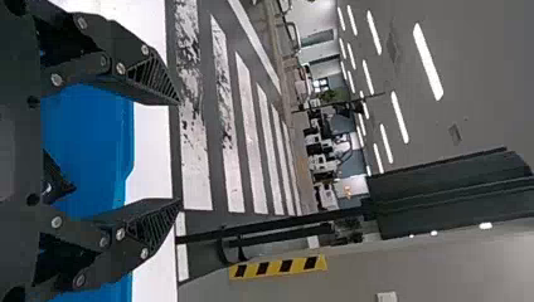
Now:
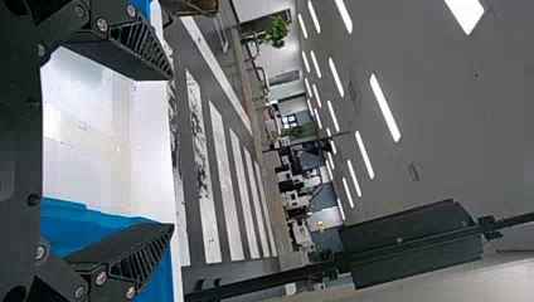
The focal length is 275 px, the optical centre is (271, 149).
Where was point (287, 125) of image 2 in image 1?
[318, 88]
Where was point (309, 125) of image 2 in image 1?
[341, 89]
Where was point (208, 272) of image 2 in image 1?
[230, 220]
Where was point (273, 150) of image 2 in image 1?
[303, 111]
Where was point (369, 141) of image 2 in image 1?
[406, 102]
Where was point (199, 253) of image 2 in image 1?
[222, 201]
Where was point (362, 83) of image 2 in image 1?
[403, 37]
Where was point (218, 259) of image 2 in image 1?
[241, 209]
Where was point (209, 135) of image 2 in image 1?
[235, 87]
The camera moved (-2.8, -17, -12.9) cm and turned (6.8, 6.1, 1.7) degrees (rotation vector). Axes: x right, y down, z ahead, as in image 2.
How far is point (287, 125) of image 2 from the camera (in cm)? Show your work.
Same point in image 1: (318, 88)
Lens distortion: small
Without the rotation = (318, 88) rotated by (-6.8, -6.1, -1.7) degrees = (286, 121)
Parallax in y = 121 - 125 = -4 px, too small to triangulate
Depth: about 785.2 cm
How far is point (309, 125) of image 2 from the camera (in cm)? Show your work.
Same point in image 1: (341, 89)
Lens distortion: small
Without the rotation = (341, 89) rotated by (-6.8, -6.1, -1.7) degrees = (308, 122)
Parallax in y = 122 - 125 = -3 px, too small to triangulate
Depth: about 780.5 cm
